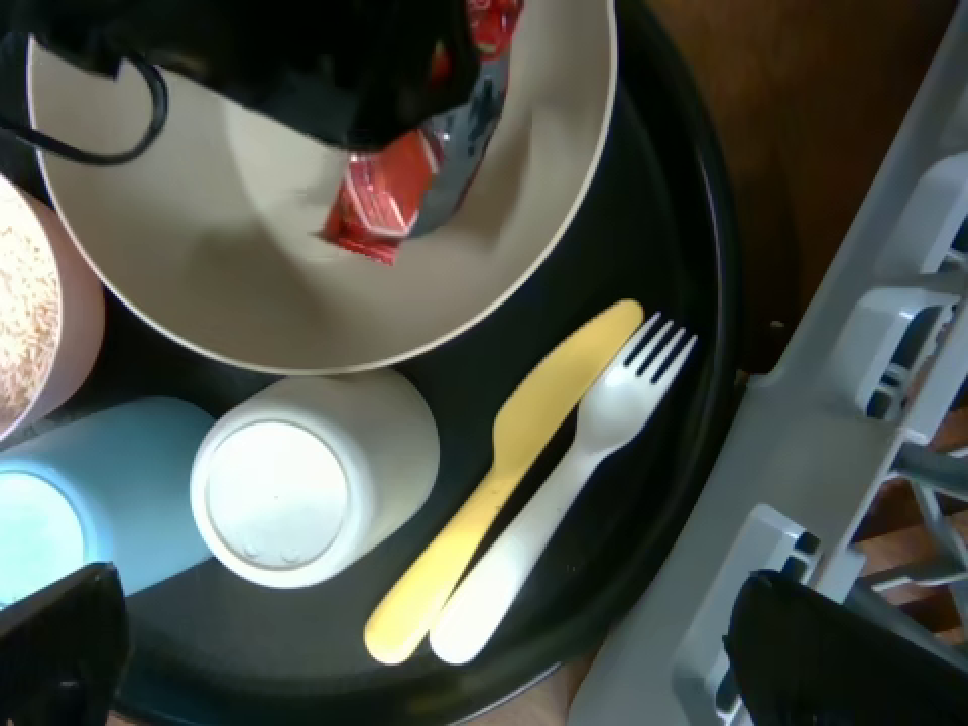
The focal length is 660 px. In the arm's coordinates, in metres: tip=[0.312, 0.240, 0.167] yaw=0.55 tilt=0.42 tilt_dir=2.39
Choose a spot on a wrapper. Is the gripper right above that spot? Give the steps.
Wrapper: at (394, 192)
Spot straight below the gripper: (483, 437)
Offset right in the picture: about -0.025 m
Offset up in the picture: about 0.085 m
Picture right, in the arm's axes = (cos(yaw), sin(yaw)) = (cos(0.55), sin(0.55)) = (0.853, 0.523)
Picture up, in the arm's axes = (-sin(yaw), cos(yaw)) = (-0.523, 0.853)
Move = offset right * picture right + offset up * picture up = -0.025 * (0.853, 0.523) + 0.085 * (-0.523, 0.853) = (-0.066, 0.059) m
Target = tip + move = (0.312, 0.240) + (-0.066, 0.059) = (0.246, 0.299) m
Distance to move = sqrt((-0.066)^2 + 0.059^2) = 0.089 m
Lined up (within 0.02 m)? 0.089 >= 0.02, so no
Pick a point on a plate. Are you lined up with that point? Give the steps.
Plate: at (236, 283)
Spot straight below the gripper: (483, 437)
Offset right in the picture: about -0.099 m
Offset up in the picture: about 0.062 m
Picture right, in the arm's axes = (cos(yaw), sin(yaw)) = (cos(0.55), sin(0.55)) = (0.853, 0.523)
Picture up, in the arm's axes = (-sin(yaw), cos(yaw)) = (-0.523, 0.853)
Move = offset right * picture right + offset up * picture up = -0.099 * (0.853, 0.523) + 0.062 * (-0.523, 0.853) = (-0.117, 0.001) m
Target = tip + move = (0.312, 0.240) + (-0.117, 0.001) = (0.195, 0.241) m
Distance to move = sqrt((-0.117)^2 + 0.001^2) = 0.117 m
Lined up (within 0.02 m)? 0.117 >= 0.02, so no
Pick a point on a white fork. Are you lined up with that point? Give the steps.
White fork: at (575, 474)
Spot straight below the gripper: (483, 437)
Offset right in the picture: about 0.037 m
Offset up in the picture: about -0.013 m
Picture right, in the arm's axes = (cos(yaw), sin(yaw)) = (cos(0.55), sin(0.55)) = (0.853, 0.523)
Picture up, in the arm's axes = (-sin(yaw), cos(yaw)) = (-0.523, 0.853)
Move = offset right * picture right + offset up * picture up = 0.037 * (0.853, 0.523) + (-0.013) * (-0.523, 0.853) = (0.038, 0.008) m
Target = tip + move = (0.312, 0.240) + (0.038, 0.008) = (0.350, 0.248) m
Distance to move = sqrt(0.038^2 + 0.008^2) = 0.039 m
Lined up (within 0.02 m)? 0.039 >= 0.02, so no
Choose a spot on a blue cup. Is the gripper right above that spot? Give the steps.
Blue cup: at (21, 535)
Spot straight below the gripper: (483, 437)
Offset right in the picture: about -0.139 m
Offset up in the picture: about -0.023 m
Picture right, in the arm's axes = (cos(yaw), sin(yaw)) = (cos(0.55), sin(0.55)) = (0.853, 0.523)
Picture up, in the arm's axes = (-sin(yaw), cos(yaw)) = (-0.523, 0.853)
Move = offset right * picture right + offset up * picture up = -0.139 * (0.853, 0.523) + (-0.023) * (-0.523, 0.853) = (-0.107, -0.092) m
Target = tip + move = (0.312, 0.240) + (-0.107, -0.092) = (0.205, 0.148) m
Distance to move = sqrt((-0.107)^2 + (-0.092)^2) = 0.141 m
Lined up (within 0.02 m)? 0.141 >= 0.02, so no
